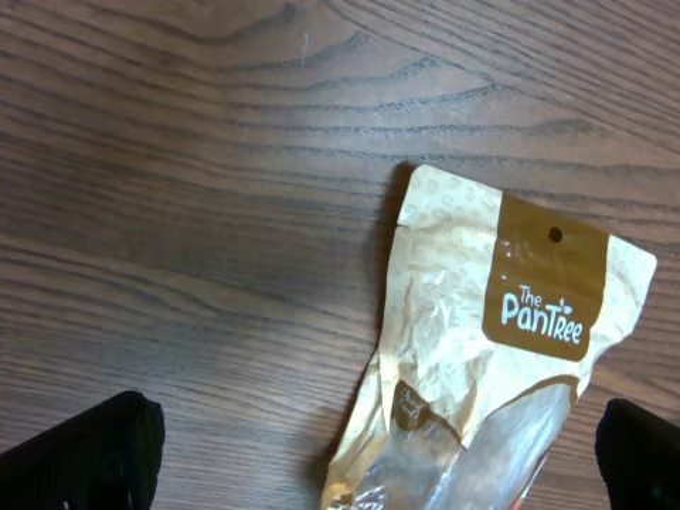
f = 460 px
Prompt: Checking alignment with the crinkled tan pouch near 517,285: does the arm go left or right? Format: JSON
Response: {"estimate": "right"}

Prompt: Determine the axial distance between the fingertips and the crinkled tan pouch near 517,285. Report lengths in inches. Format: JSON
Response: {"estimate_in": 4.2}

